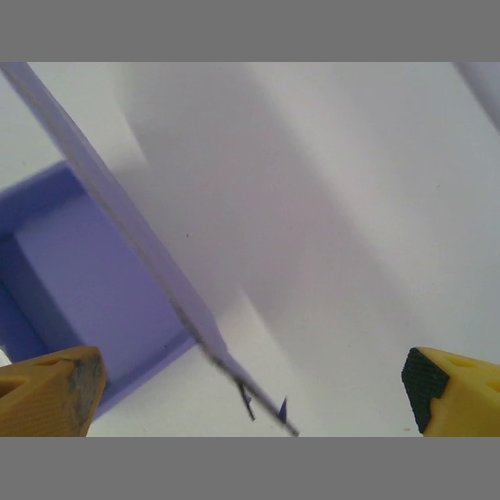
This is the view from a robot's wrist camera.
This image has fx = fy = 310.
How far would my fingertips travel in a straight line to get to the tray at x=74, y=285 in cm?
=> 19.2 cm
